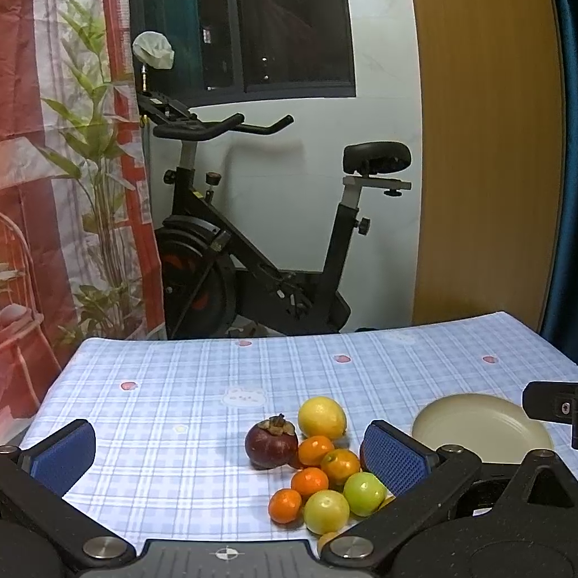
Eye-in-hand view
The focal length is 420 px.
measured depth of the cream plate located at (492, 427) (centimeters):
47.3
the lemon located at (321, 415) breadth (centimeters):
6.0
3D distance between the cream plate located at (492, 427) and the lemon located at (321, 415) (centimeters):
24.7
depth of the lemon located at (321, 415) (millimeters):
491
